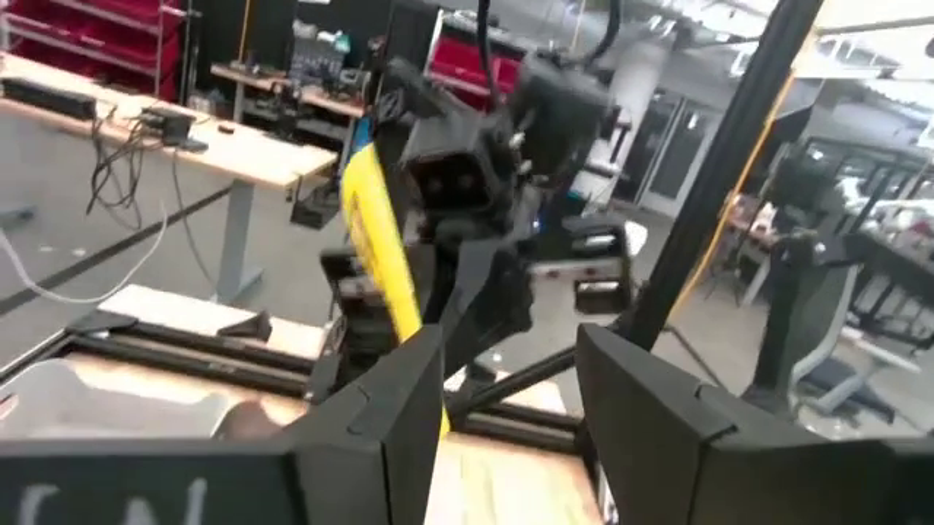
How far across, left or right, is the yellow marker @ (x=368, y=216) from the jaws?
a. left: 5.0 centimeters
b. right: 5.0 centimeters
a
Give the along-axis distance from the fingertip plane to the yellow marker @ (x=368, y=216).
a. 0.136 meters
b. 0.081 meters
b
